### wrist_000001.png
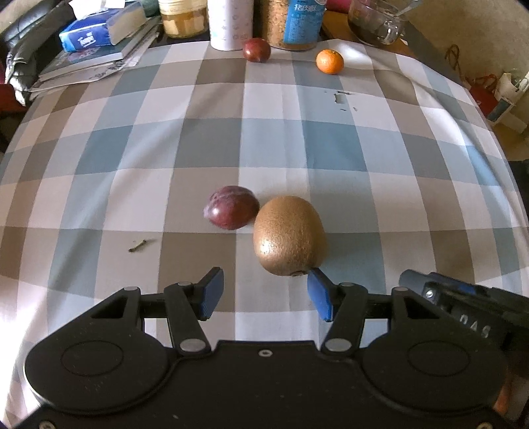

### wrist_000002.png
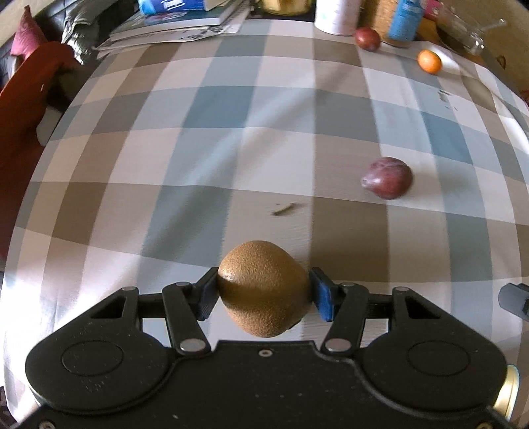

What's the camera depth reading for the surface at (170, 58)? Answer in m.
0.276 m
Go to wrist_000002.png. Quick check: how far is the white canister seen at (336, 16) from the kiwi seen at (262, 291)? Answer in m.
0.368 m
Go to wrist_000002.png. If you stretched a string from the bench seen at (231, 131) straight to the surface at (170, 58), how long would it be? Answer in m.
0.184 m
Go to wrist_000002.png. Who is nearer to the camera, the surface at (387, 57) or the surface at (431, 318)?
the surface at (431, 318)
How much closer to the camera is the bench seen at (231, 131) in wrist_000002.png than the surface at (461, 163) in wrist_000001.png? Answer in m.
0.038 m
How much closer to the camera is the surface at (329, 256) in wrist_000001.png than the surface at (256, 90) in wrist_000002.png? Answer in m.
0.040 m
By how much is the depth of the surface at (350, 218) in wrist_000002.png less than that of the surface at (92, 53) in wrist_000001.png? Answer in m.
0.102 m
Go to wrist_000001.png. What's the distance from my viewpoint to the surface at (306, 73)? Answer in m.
0.292 m
